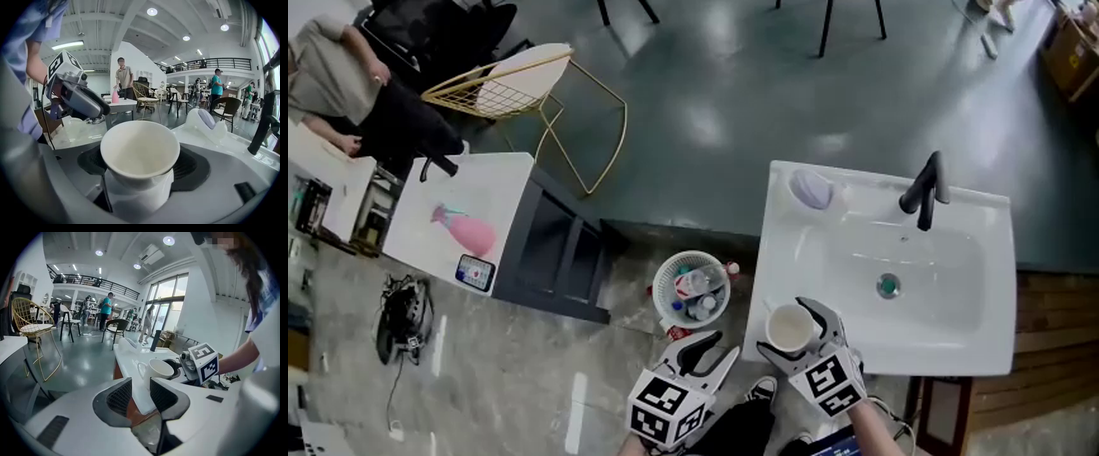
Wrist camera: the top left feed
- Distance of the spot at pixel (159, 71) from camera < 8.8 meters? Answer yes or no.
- Yes
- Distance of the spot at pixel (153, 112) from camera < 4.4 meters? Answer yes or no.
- Yes
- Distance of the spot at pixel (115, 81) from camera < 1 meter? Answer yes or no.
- No
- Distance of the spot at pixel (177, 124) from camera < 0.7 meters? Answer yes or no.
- No
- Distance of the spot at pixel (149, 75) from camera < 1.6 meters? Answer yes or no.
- No
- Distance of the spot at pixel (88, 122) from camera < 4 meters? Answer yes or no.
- Yes
